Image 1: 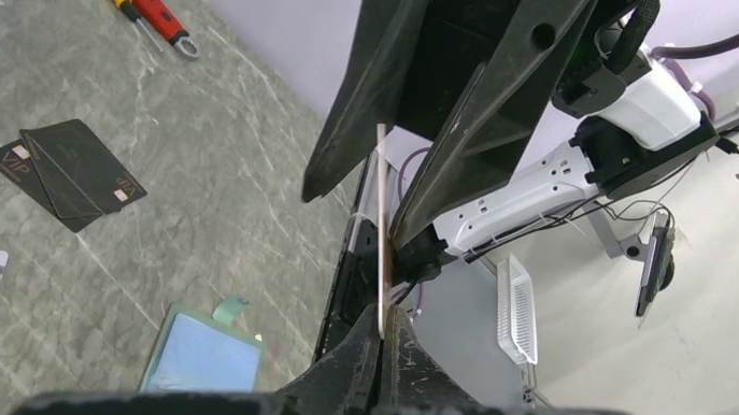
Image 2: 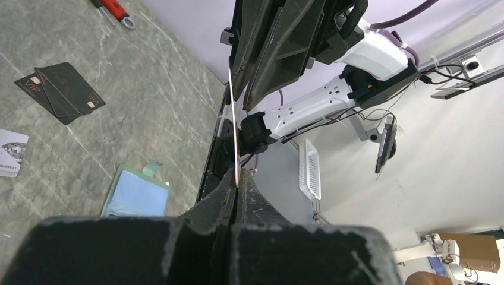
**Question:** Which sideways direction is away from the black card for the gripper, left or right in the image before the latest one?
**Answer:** right

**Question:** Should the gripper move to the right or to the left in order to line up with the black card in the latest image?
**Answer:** left

